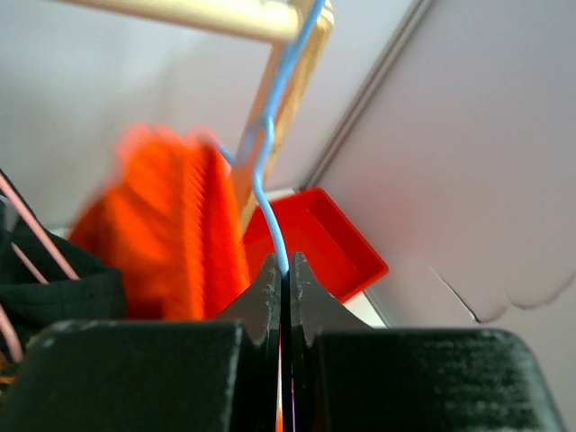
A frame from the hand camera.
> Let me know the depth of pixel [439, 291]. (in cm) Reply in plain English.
Pixel [439, 291] is at a depth of 81.7 centimeters.
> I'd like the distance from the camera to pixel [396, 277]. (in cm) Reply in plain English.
Judging by eye, pixel [396, 277] is 90.4 centimeters from the camera.
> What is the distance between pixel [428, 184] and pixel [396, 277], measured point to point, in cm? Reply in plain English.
The actual distance between pixel [428, 184] and pixel [396, 277] is close to 26.0 centimeters.
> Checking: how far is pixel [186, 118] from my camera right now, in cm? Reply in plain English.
From where the picture was taken, pixel [186, 118] is about 63.2 centimeters away.
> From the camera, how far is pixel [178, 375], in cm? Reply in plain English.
The depth of pixel [178, 375] is 3.1 centimeters.
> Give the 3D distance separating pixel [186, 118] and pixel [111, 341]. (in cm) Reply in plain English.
From pixel [186, 118] to pixel [111, 341] it is 65.2 centimeters.
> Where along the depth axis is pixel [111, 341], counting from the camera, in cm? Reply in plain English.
Judging by eye, pixel [111, 341] is 3.3 centimeters from the camera.
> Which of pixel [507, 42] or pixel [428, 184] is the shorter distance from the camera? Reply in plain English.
In the depth comparison of pixel [507, 42] and pixel [428, 184], the closer one is pixel [507, 42].
